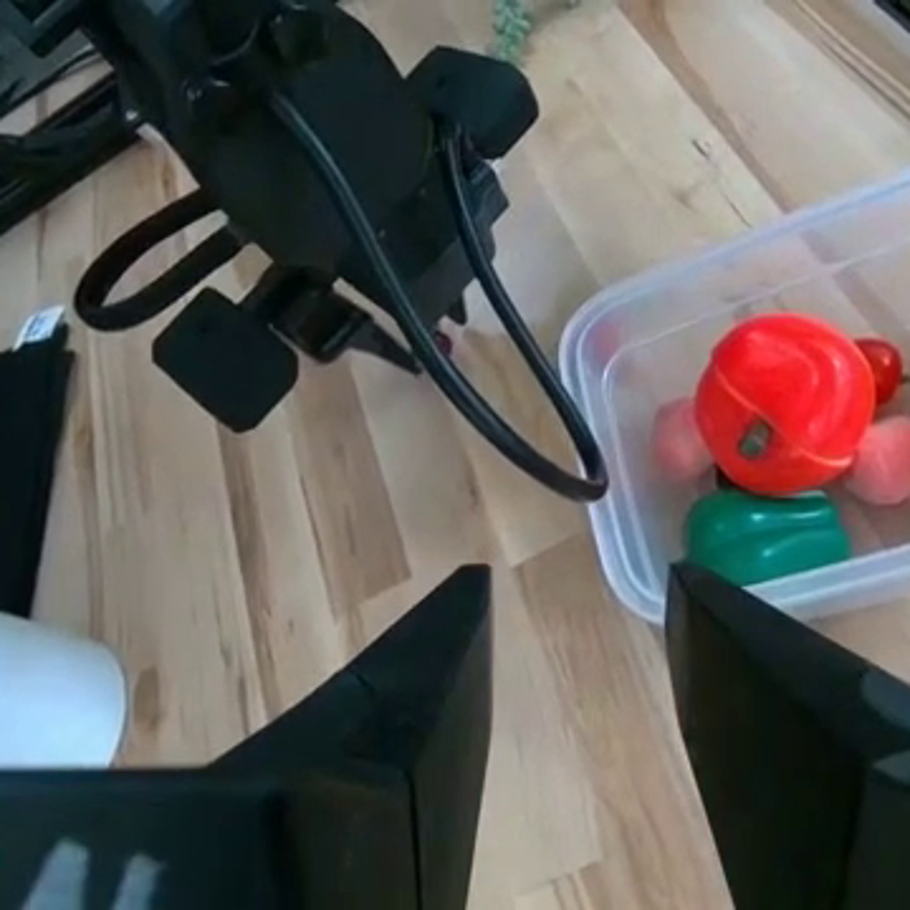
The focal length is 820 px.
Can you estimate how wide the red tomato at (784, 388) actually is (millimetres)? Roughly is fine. 53 mm
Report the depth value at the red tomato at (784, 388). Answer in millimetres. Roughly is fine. 261 mm
